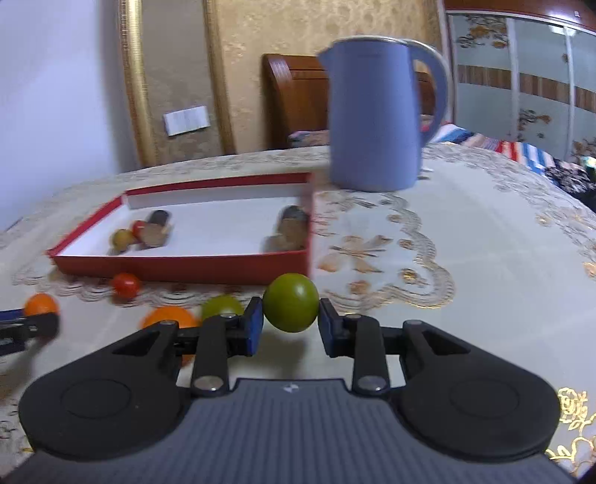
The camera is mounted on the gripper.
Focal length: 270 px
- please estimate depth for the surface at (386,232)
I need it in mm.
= 287
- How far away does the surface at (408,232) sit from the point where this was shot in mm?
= 285
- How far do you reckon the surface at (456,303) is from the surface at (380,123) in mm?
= 271
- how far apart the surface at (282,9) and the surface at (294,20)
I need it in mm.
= 99
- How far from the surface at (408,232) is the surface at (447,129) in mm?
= 1742
